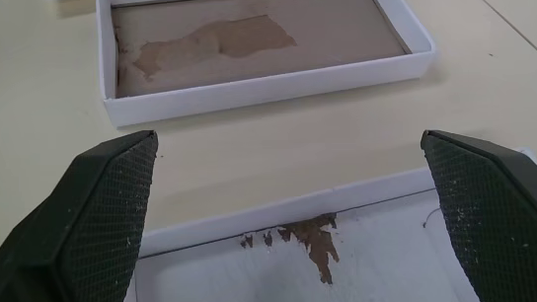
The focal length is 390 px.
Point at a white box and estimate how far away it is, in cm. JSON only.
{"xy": [166, 105], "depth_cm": 19.4}
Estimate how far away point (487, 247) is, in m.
0.074
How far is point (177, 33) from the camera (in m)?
0.244
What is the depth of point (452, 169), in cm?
8.8
